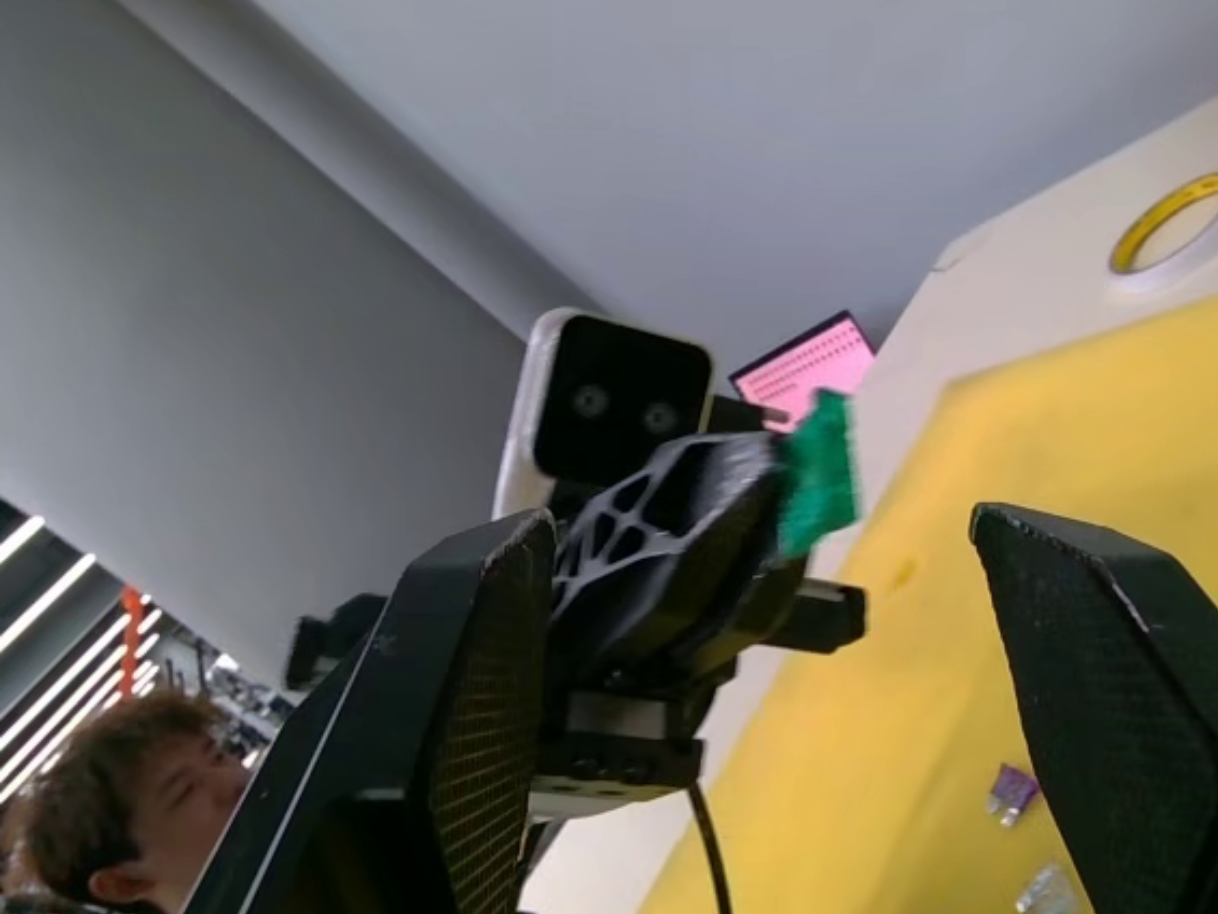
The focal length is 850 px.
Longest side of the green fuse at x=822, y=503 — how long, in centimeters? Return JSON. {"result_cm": 2}
